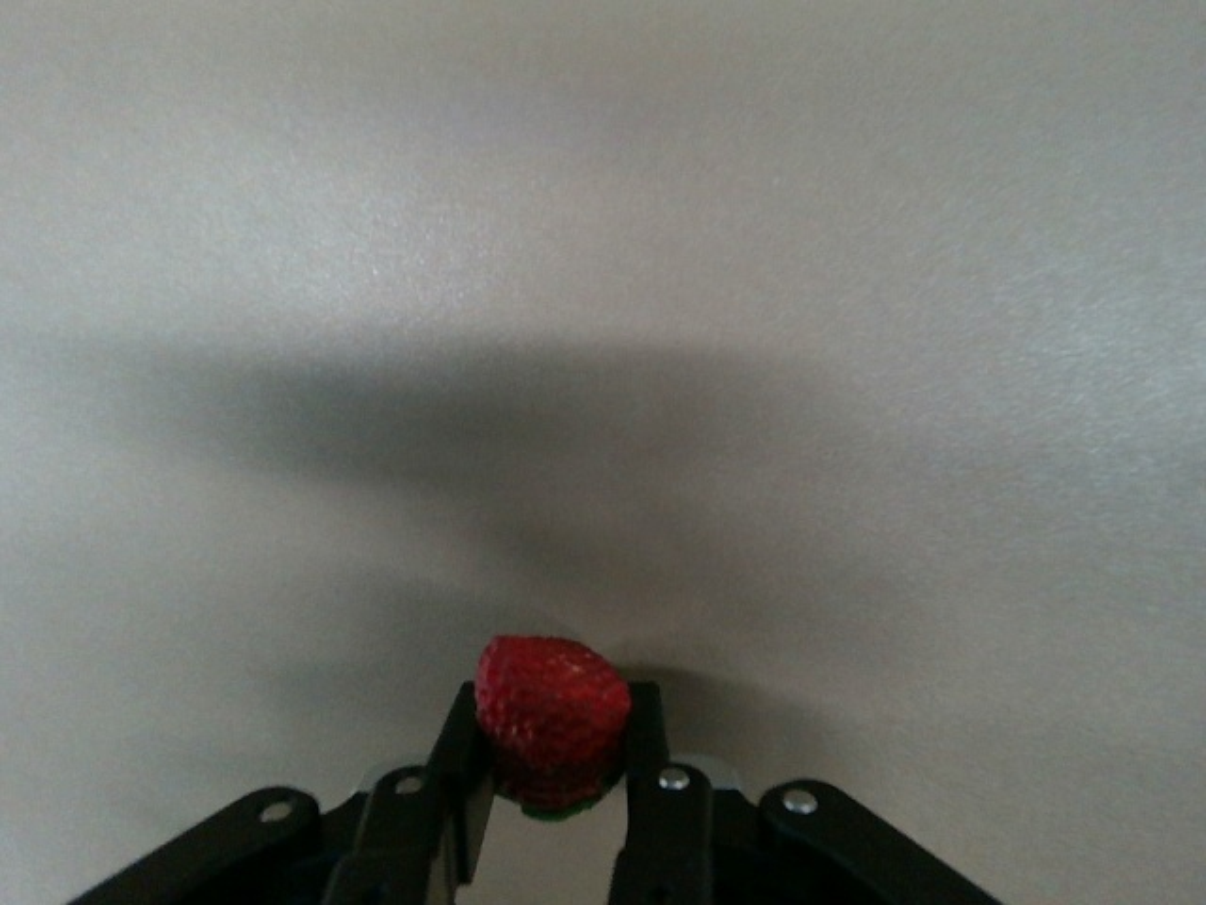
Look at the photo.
how wide the red strawberry at pixel (551, 707) is, in inches?
Maybe 1.1 inches.
